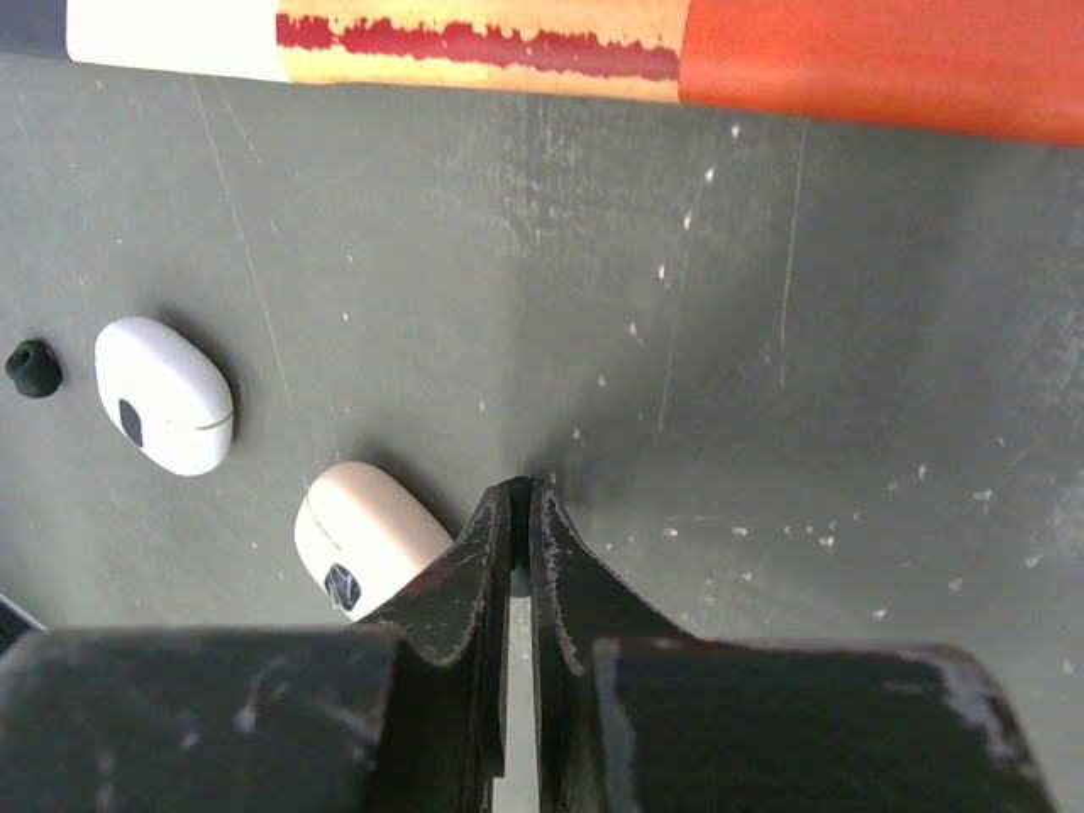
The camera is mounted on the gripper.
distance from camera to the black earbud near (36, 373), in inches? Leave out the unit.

10.9

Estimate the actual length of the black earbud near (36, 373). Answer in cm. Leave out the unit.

2.5

